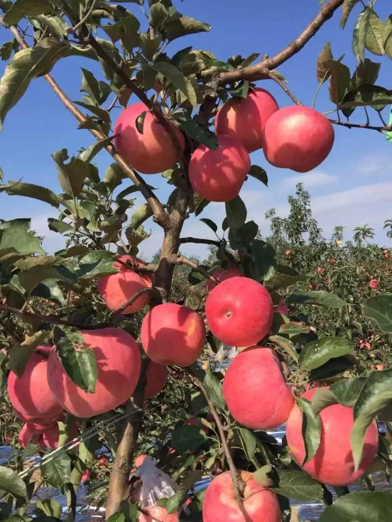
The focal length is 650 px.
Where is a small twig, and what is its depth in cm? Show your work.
Position in the image: (135, 297)
Edge pixels: (112, 314), (156, 288)
Apparent span = sqrt((156 - 112)**2 + (314 - 288)**2) = 51 px
Real span ~ 5.8 cm
Depth = focal length * real span / apparent span = 650 * 5.8 / 51 = 73.9 cm
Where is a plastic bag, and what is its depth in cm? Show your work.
Position in the image: (154, 483)
Edge pixels: (146, 457), (159, 499)
Apparent span = sqrt((159 - 146)**2 + (499 - 457)**2) = 44 px
Real span ~ 5.7 cm
Depth = focal length * real span / apparent span = 650 * 5.7 / 44 = 84.2 cm
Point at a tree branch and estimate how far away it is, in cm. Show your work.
Position in the image: (194, 266)
Edge pixels: (174, 256), (218, 281)
Apparent span = sqrt((218 - 174)**2 + (281 - 256)**2) = 51 px
Real span ~ 6.2 cm
Depth = focal length * real span / apparent span = 650 * 6.2 / 51 = 79.0 cm
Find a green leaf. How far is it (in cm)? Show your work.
Position in the image: (76, 358)
Edge pixels: (59, 326), (94, 392)
Apparent span = sqrt((94 - 59)**2 + (392 - 326)**2) = 75 px
Real span ~ 7.0 cm
Depth = focal length * real span / apparent span = 650 * 7.0 / 75 = 60.7 cm
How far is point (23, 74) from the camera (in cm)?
60.7
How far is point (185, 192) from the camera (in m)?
0.82
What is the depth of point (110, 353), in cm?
65.5
